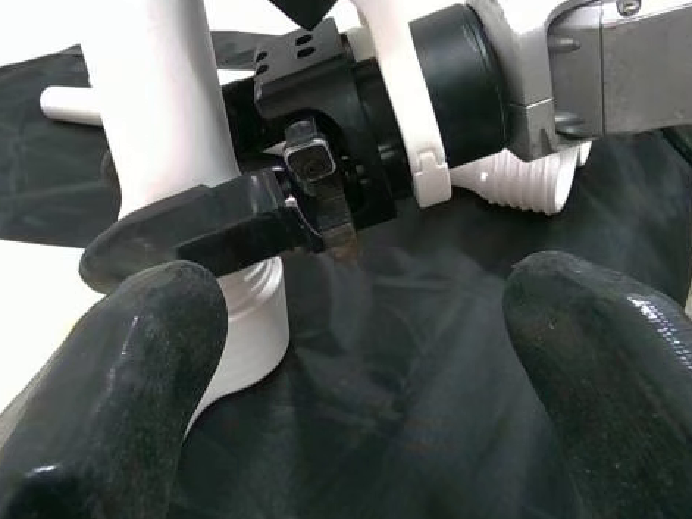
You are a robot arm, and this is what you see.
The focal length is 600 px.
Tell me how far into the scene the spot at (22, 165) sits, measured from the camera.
About 0.370 metres.

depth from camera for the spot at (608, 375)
About 0.073 metres.

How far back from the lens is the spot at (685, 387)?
About 0.063 metres.

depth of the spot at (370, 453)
About 0.194 metres.

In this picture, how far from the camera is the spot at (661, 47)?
About 0.146 metres.

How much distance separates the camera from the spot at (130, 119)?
About 0.167 metres.

